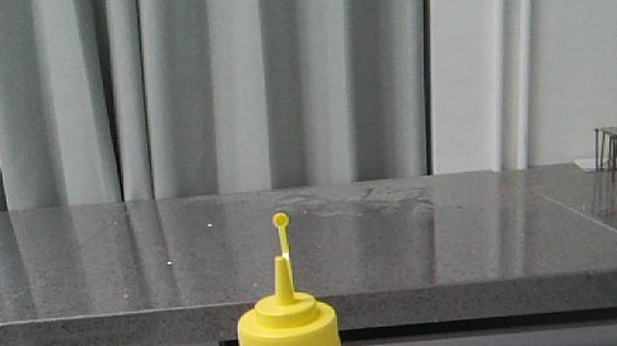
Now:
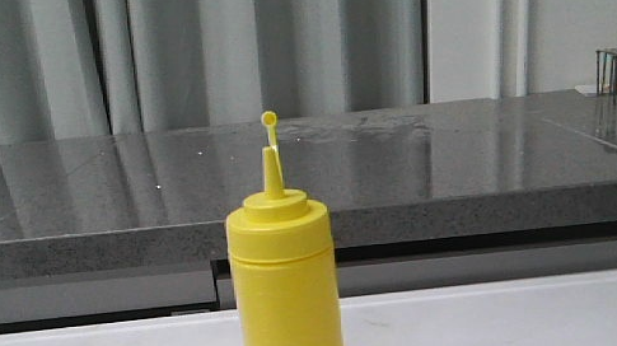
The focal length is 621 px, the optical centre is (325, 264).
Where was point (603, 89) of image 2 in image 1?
[602, 164]
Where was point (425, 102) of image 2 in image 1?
[428, 172]
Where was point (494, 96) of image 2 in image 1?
[495, 168]
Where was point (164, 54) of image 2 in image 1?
[177, 125]
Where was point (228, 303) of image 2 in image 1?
out of view
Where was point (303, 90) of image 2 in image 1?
[310, 160]
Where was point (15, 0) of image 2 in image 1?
[36, 74]
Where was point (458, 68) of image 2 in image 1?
[460, 141]
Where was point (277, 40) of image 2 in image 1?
[286, 112]
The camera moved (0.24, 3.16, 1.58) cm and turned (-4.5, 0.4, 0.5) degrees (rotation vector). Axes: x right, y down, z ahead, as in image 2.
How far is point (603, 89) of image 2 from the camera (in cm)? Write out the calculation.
Match in image 1: (602, 164)
Lens distortion: small
Corrected for the turn = (602, 164) rotated by (4.5, -0.4, -0.5) degrees = (600, 111)
Disparity in y = 111 - 89 = 22 px
Pixels from centre = 111 - 264 = -153 px
Depth = (focal length × move down - pixels from centre × move ahead) / disparity = (621 × 3.16 - (-153) × 1.58) / 22 = (1962.36 - (-241.74)) / 22 = 2204.1 / 22 = 100.2 cm
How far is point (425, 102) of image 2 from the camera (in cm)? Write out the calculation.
Match in image 1: (428, 172)
Lens distortion: small
Corrected for the turn = (428, 172) rotated by (4.5, -0.4, -0.5) degrees = (424, 121)
Disparity in y = 121 - 102 = 19 px
Pixels from centre = 121 - 264 = -143 px
Depth = (focal length × move down - pixels from centre × move ahead) / disparity = (621 × 3.16 - (-143) × 1.58) / 19 = (1962.36 - (-225.94)) / 19 = 2188.3 / 19 = 115.2 cm
